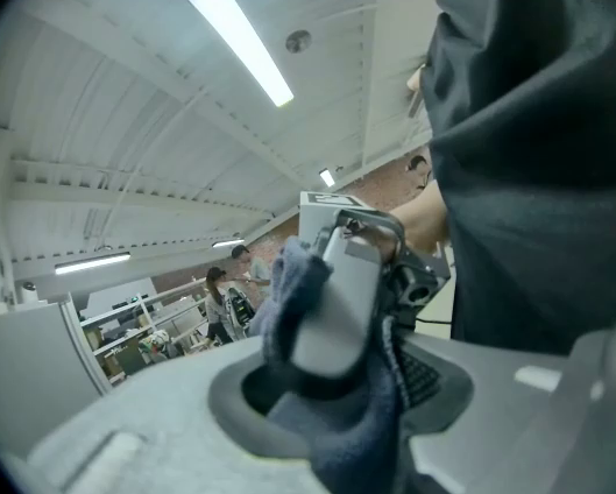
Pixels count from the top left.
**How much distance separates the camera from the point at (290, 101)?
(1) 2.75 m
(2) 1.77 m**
(2) 1.77 m

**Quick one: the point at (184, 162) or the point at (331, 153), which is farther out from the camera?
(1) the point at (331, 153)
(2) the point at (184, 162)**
(1) the point at (331, 153)

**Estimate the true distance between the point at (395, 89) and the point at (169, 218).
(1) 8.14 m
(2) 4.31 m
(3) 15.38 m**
(2) 4.31 m

